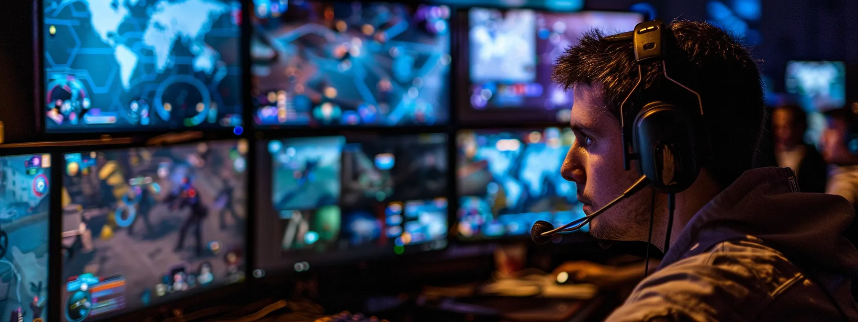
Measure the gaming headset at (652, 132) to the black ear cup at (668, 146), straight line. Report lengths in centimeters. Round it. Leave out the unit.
2
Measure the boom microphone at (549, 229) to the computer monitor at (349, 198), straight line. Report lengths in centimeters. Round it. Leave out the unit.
78
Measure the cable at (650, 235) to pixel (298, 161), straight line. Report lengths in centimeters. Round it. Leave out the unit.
89
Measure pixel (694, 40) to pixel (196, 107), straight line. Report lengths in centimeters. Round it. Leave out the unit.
89
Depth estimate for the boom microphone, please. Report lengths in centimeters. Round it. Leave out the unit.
119
